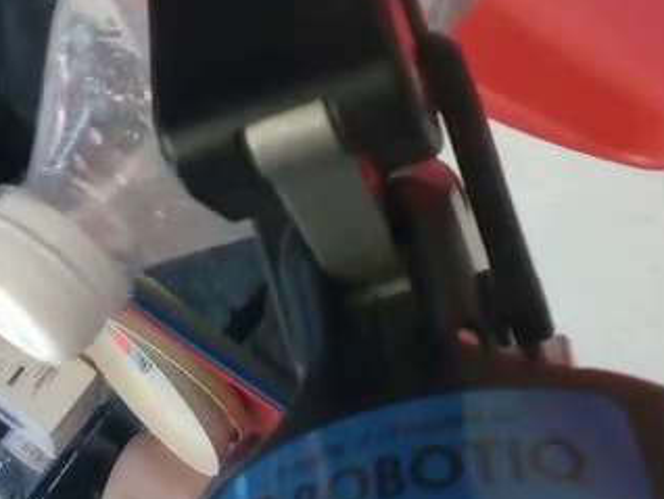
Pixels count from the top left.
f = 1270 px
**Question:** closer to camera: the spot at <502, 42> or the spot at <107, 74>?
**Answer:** The spot at <107, 74>, I think.

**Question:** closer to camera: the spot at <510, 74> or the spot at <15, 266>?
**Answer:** The spot at <15, 266>, I think.

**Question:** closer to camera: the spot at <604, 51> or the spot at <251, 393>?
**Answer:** The spot at <604, 51>, I think.

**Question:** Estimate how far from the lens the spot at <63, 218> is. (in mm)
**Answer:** It's about 211 mm away.

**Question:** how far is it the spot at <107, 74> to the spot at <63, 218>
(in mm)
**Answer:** roughly 28 mm

